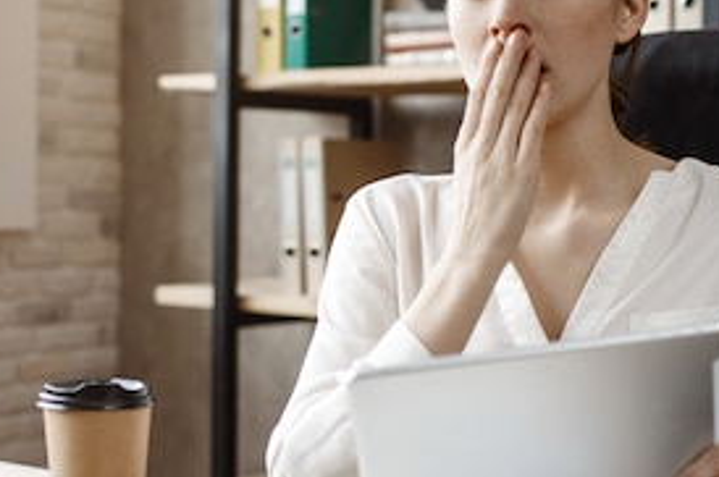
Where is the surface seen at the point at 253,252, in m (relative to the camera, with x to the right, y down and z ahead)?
(-0.24, 0.03, 3.42)

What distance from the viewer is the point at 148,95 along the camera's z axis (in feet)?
11.7

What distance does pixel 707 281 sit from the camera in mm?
1462

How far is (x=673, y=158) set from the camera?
169cm

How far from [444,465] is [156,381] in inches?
105

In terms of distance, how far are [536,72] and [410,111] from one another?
5.58ft

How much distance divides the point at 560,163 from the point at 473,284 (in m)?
0.28

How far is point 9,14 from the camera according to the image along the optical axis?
3.26m

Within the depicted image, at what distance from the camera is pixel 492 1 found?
1478 mm

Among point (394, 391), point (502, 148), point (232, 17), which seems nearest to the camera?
point (394, 391)

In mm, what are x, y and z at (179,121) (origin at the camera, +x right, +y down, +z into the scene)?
(-415, -269, 3520)

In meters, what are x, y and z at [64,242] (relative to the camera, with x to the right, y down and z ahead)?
(-0.68, 0.01, 3.50)

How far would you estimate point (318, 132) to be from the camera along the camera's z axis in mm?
3303

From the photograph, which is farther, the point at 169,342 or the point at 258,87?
the point at 169,342

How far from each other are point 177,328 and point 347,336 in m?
2.11

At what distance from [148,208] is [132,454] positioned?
2.48 metres

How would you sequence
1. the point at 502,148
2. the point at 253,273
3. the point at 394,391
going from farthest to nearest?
1. the point at 253,273
2. the point at 502,148
3. the point at 394,391

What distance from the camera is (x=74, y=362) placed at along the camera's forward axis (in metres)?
3.53

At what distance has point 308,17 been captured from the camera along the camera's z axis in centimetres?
292

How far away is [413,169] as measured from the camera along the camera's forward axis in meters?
3.17

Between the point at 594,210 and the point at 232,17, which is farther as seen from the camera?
the point at 232,17

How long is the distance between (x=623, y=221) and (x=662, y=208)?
4 centimetres

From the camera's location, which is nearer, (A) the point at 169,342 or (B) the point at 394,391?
(B) the point at 394,391
